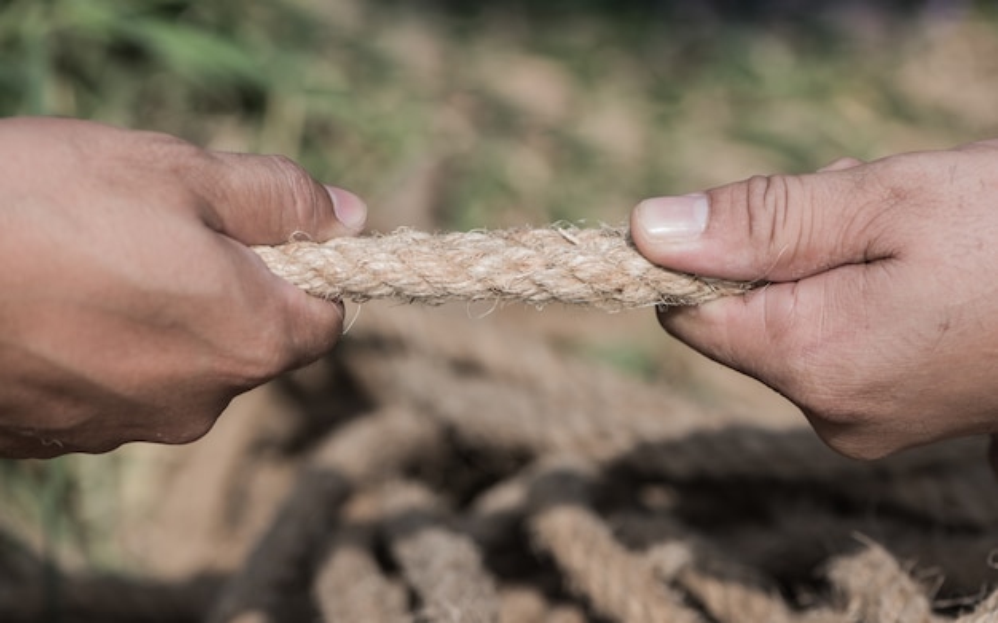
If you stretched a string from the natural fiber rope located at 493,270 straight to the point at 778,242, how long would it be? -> Around 7.2 cm.
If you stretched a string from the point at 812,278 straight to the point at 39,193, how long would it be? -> Around 18.9 cm.
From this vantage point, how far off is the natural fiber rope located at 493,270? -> Around 45.8 cm.
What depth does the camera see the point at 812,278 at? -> Around 45.0 cm.
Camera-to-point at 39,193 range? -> Around 39.5 cm.
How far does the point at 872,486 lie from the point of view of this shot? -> Around 60.0 cm.
